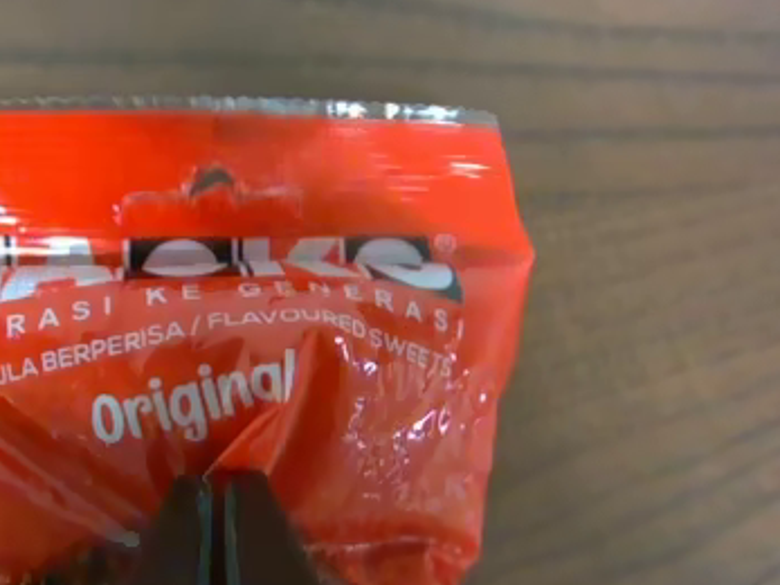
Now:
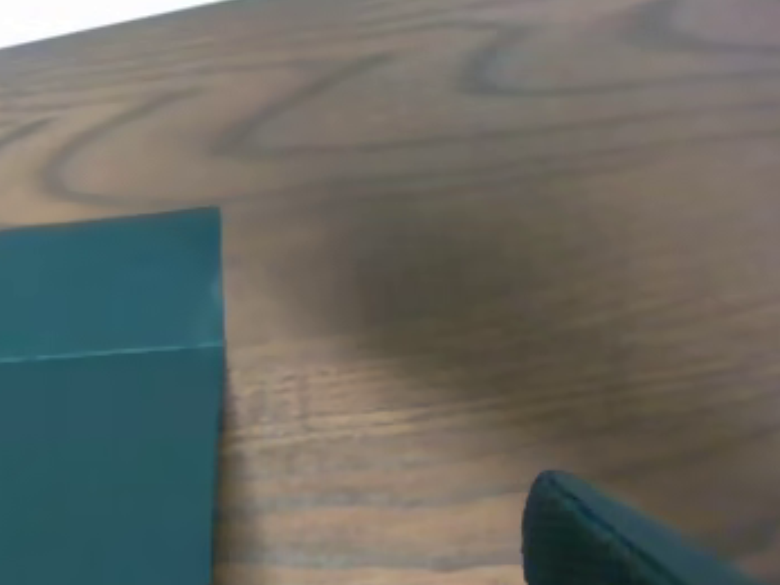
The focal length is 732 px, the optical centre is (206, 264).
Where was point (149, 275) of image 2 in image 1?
out of view
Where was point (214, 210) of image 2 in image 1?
out of view
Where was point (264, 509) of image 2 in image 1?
out of view
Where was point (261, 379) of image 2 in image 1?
out of view
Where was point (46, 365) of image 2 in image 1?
out of view
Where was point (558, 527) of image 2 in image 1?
on the gripper
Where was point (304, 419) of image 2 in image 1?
out of view
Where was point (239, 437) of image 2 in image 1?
out of view
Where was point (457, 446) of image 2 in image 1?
out of view
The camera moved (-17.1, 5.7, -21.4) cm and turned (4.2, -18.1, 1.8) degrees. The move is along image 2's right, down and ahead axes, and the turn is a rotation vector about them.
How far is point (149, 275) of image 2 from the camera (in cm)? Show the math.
Match in image 1: out of view, so can't triangulate
Estimated depth ~ 37.8 cm
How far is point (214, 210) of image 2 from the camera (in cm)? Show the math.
Match in image 1: out of view, so can't triangulate
Estimated depth ~ 38.8 cm
